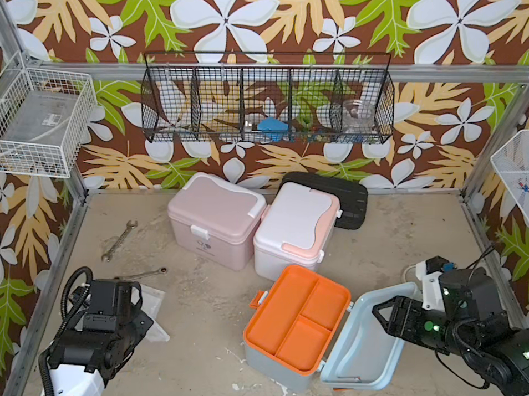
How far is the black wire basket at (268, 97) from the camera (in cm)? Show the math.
Edge pixels: (268, 52), (268, 142)
Physical size ~ 21.1 cm
Size in pixels = 142 - 52 = 90 px
Focal length ~ 410 px
Depth = focal length * physical size / size in pixels = 410 * 21.1 / 90 = 96.1 cm
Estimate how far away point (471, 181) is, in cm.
122.8
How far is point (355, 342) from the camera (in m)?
0.781
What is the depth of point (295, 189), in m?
1.027
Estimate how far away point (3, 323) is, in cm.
89.6
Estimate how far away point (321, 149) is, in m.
1.165
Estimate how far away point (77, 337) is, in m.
0.560
